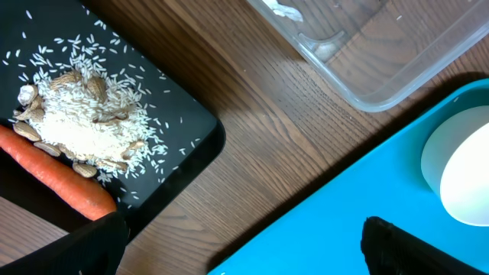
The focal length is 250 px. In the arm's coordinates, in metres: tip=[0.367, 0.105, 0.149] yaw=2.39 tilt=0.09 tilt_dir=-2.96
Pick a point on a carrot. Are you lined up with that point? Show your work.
Carrot: at (53, 172)
Spot straight below the gripper: (237, 111)
Offset right in the image ~ -0.177 m
Offset up in the image ~ -0.053 m
Image right, in the arm's axes = (cos(yaw), sin(yaw)) = (cos(2.39), sin(2.39)) = (-0.731, 0.683)
Image up, in the arm's axes = (-sin(yaw), cos(yaw)) = (-0.683, -0.731)
Move = offset right * image right + offset up * image up = -0.177 * (-0.731, 0.683) + (-0.053) * (-0.683, -0.731) = (0.166, -0.082) m
New position = tip + move = (0.367, 0.105) + (0.166, -0.082) = (0.533, 0.023) m
Distance to move = sqrt(0.166**2 + (-0.082)**2) = 0.185 m
Lined up (within 0.02 m)? 0.185 >= 0.02, so no
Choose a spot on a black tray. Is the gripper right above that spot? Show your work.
Black tray: at (176, 114)
Spot straight below the gripper: (237, 111)
Offset right in the image ~ -0.057 m
Offset up in the image ~ -0.002 m
Image right, in the arm's axes = (cos(yaw), sin(yaw)) = (cos(2.39), sin(2.39)) = (-0.731, 0.683)
Image up, in the arm's axes = (-sin(yaw), cos(yaw)) = (-0.683, -0.731)
Move = offset right * image right + offset up * image up = -0.057 * (-0.731, 0.683) + (-0.002) * (-0.683, -0.731) = (0.043, -0.037) m
New position = tip + move = (0.367, 0.105) + (0.043, -0.037) = (0.410, 0.068) m
Distance to move = sqrt(0.043**2 + (-0.037)**2) = 0.057 m
Lined up (within 0.02 m)? 0.057 >= 0.02, so no
